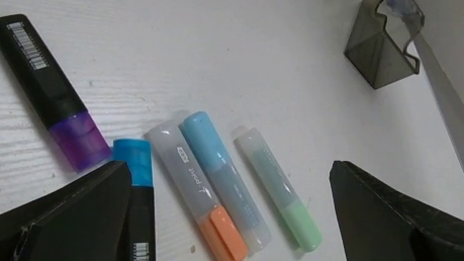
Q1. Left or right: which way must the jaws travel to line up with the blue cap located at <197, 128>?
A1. left

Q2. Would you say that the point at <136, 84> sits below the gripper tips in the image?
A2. no

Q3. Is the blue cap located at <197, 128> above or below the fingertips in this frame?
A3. above

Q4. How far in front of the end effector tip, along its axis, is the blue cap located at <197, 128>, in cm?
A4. ~10.5 cm

